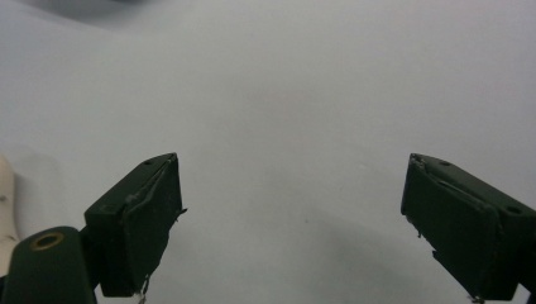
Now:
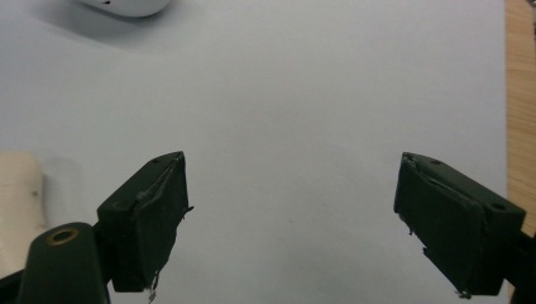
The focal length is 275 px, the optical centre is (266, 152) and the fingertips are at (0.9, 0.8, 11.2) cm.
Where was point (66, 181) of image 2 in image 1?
[43, 182]
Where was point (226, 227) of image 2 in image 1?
[225, 229]
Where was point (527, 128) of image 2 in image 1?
out of view
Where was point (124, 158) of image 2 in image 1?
[109, 154]
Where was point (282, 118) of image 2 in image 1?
[286, 105]
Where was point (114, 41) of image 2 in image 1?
[99, 20]
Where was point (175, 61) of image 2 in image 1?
[166, 41]
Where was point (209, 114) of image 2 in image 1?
[204, 102]
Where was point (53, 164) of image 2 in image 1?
[29, 162]
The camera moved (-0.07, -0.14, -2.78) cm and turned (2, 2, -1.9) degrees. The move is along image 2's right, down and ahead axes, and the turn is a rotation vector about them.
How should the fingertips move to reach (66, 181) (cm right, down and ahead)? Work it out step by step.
In image 1: (43, 182)
Lens distortion: small
With the camera's turn undone = (43, 182) rotated by (-2, -2, 1.9) degrees = (25, 185)
Shift in x = 25 - 66 = -41 px
Pixels from centre = 25 - 266 = -241 px
Depth = (focal length × move right - pixels from centre × move ahead) / shift = (275 × (-0.07) - (-241) × (-2.78)) / (-41) = (-19.25 - 669.98) / (-41) = -689.23 / (-41) = 16.8 cm
Right of the camera ≈ -12.4 cm
Down from the camera ≈ 1.8 cm
Offset = (right, down, depth) - fingertips = (-12.4, 1.8, 16.8) - (0.9, 0.8, 11.2) = (-13.3, 1.0, 5.6) cm
Between the fingers? no
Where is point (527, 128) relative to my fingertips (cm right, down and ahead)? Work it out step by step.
In image 1: out of view, so can't triangulate
Depth ≈ 20.4 cm
Right of the camera = (x - centre x) × depth / focal length = (527 - 266) × 20.4 / 275 = 19.4 cm
Down from the camera = (y - centre y) × depth / focal length = (128 - 152) × 20.4 / 275 = -1.8 cm
Offset = (right, down, depth) - fingertips = (19.4, -1.8, 20.4) - (0.9, 0.8, 11.2) = (18.5, -2.6, 9.2) cm
Between the fingers? no
